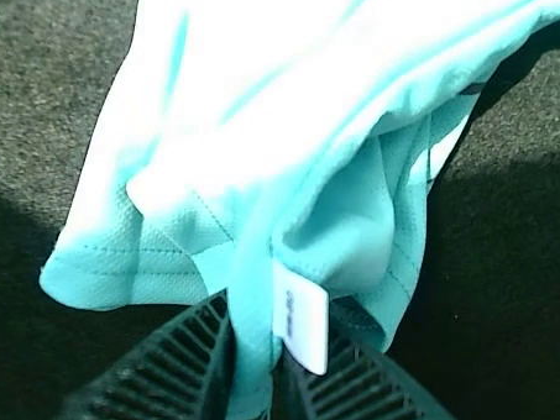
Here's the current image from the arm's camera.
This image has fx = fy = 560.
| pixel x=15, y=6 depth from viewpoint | 6.1 in. |
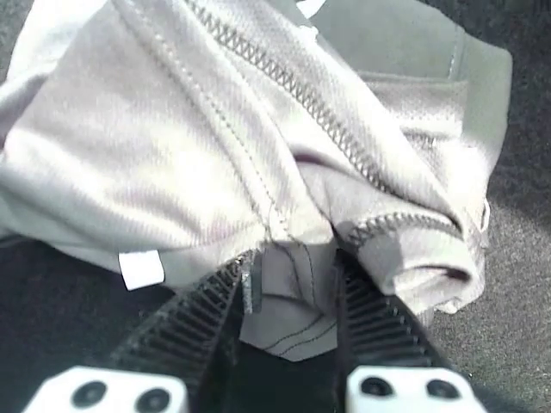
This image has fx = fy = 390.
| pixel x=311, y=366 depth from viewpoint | 8.1 in. |
